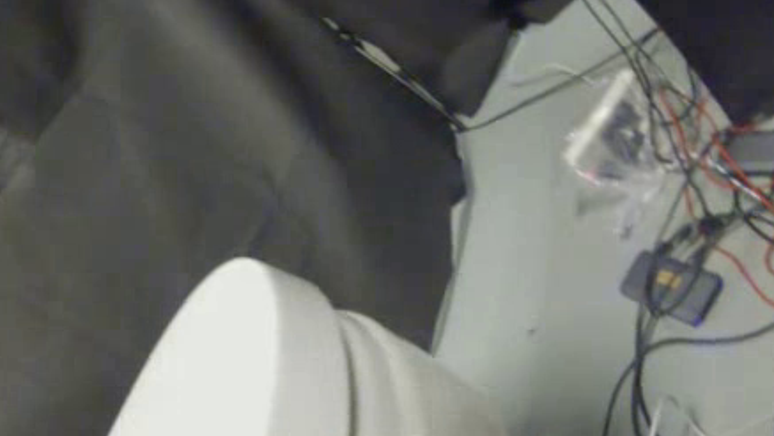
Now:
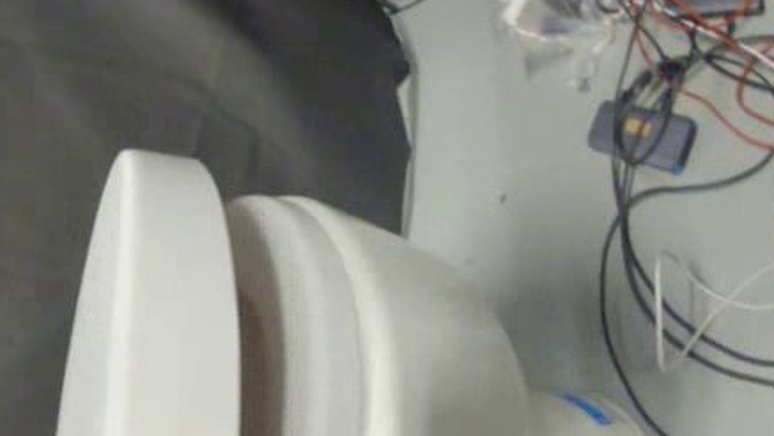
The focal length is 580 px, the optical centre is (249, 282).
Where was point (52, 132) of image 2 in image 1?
[124, 197]
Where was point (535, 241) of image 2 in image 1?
[552, 370]
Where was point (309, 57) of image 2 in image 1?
[376, 163]
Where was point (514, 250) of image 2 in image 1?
[531, 376]
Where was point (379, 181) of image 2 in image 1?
[419, 299]
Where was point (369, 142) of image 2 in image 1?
[415, 259]
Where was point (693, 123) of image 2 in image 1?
[720, 279]
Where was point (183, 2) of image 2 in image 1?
[270, 92]
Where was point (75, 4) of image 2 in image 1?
[170, 76]
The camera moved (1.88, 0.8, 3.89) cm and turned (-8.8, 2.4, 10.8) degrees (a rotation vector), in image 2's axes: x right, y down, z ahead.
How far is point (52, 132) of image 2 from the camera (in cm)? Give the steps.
In image 1: (124, 197)
Lens distortion: too large to triangulate
Estimated depth ~ 65.2 cm
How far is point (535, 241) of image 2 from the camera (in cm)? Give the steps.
In image 1: (552, 370)
Lens distortion: too large to triangulate
Estimated depth ~ 53.1 cm
